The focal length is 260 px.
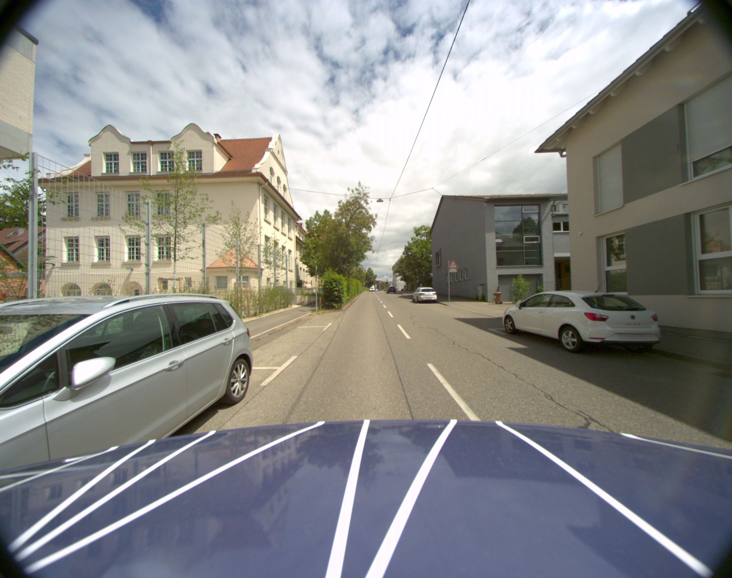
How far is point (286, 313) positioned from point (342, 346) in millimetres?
9822

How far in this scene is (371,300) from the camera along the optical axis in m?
30.9

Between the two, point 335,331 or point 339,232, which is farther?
point 339,232

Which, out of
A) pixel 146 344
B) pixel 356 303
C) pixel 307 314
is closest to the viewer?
pixel 146 344

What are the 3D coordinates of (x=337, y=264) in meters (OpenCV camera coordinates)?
(-2.61, -2.35, 22.52)

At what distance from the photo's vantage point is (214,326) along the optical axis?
11.7 feet

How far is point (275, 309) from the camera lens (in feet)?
55.1

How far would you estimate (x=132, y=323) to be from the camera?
2.39 meters

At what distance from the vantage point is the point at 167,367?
2598 millimetres

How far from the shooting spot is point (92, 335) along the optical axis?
204 cm

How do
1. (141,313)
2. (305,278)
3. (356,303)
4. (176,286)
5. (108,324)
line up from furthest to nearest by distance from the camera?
(305,278), (356,303), (176,286), (141,313), (108,324)

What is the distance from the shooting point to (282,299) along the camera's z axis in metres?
17.4

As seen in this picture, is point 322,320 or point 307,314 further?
point 307,314

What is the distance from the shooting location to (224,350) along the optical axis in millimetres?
3496

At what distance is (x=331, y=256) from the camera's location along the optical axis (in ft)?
70.1

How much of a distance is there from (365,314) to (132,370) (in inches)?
556

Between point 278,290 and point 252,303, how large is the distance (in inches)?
152

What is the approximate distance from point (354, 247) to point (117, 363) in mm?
18866

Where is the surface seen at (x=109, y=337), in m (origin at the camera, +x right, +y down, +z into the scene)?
(-2.20, 0.39, 2.20)

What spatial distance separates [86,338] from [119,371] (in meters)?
0.82

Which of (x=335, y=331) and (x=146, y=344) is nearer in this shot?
(x=146, y=344)

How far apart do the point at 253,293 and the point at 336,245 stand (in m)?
9.43

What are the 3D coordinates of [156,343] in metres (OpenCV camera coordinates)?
(-2.09, 0.51, 2.55)
